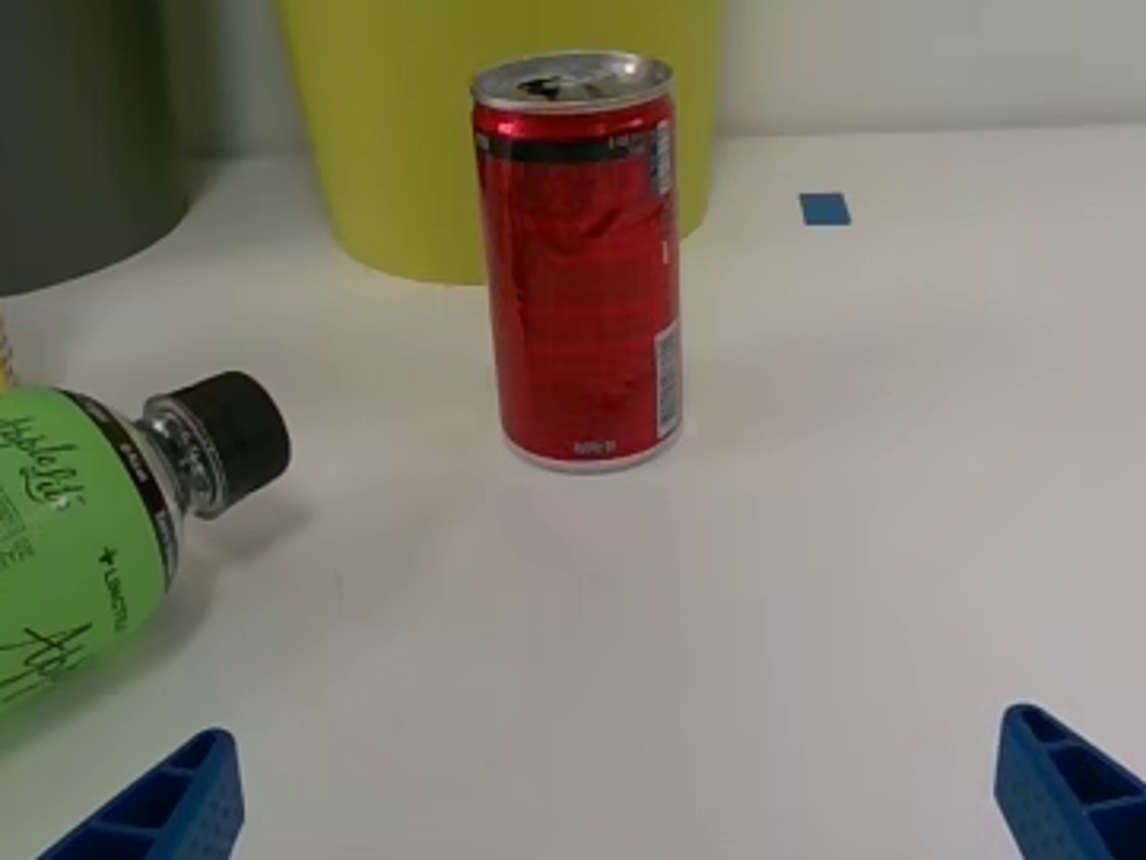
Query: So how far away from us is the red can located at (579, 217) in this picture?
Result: approx. 308 millimetres
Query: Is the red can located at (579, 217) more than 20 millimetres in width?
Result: yes
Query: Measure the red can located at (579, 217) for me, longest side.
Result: approx. 111 millimetres
